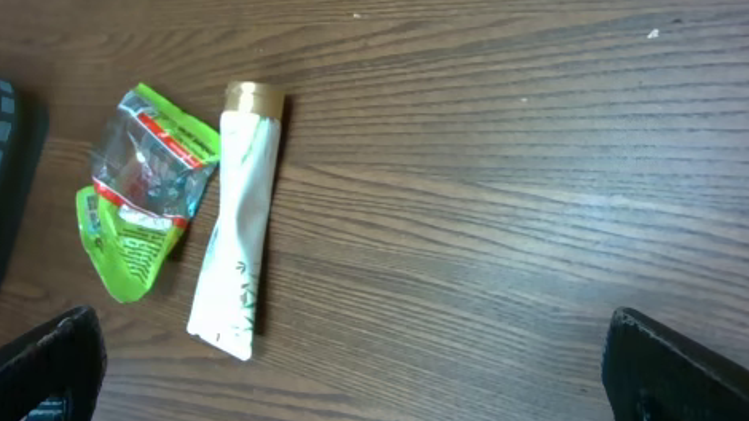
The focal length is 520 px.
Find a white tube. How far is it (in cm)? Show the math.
Location: (222, 318)
Opposite edges: (218, 346), (252, 84)
Size in the image = sqrt((252 - 218)^2 + (346 - 84)^2) = 264 px
Actual size ≈ 20.8 cm
Distance = focal length * actual size / size in the image = 520 * 20.8 / 264 = 41.0 cm
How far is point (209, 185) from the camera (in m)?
0.464
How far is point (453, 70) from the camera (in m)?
0.381
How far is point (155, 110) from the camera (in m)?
0.478
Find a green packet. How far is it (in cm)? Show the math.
Location: (155, 157)
Opposite edges: (94, 266), (184, 112)
Size in the image = sqrt((184 - 94)^2 + (266 - 112)^2) = 178 px
Actual size ≈ 15.7 cm
Distance = focal length * actual size / size in the image = 520 * 15.7 / 178 = 45.9 cm
